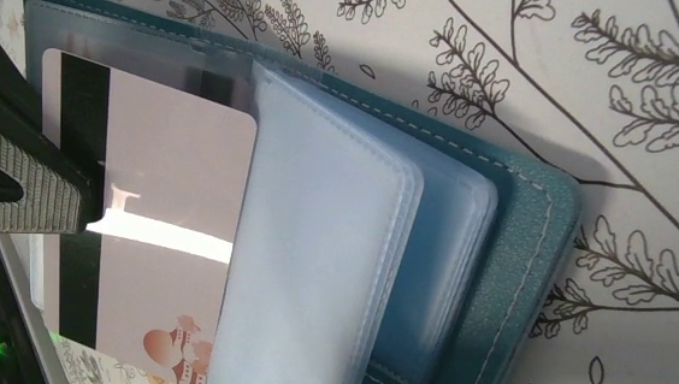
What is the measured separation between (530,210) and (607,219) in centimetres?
1.1

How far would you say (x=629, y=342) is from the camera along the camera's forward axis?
7.3cm

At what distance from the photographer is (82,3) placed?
0.452ft

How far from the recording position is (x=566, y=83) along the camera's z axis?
0.08 meters

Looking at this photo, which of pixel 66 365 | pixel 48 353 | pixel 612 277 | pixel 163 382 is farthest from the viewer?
pixel 48 353

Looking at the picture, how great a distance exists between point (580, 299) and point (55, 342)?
32.8 cm

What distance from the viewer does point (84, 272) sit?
14.3 centimetres

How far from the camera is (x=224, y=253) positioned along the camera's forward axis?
0.13 m

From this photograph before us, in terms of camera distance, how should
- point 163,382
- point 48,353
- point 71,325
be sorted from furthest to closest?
point 48,353
point 163,382
point 71,325

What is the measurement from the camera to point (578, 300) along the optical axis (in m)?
0.08

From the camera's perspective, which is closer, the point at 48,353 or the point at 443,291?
the point at 443,291

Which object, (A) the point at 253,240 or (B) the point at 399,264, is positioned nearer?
(B) the point at 399,264

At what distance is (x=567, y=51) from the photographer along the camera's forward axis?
0.08 m

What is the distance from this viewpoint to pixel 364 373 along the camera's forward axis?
9.1 centimetres

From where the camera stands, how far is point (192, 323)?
0.454ft

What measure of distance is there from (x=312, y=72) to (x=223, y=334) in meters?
0.07

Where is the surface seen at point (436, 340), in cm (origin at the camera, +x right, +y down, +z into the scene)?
(1.6, 2.4, 8.3)

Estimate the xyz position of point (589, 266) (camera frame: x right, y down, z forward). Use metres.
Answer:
(0.037, 0.011, 0.076)

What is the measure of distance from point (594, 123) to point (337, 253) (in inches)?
1.81

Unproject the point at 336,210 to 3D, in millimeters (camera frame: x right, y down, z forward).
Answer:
(-1, 3, 93)

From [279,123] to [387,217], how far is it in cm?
3.8

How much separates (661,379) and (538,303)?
1.9cm

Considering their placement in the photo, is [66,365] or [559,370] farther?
[66,365]
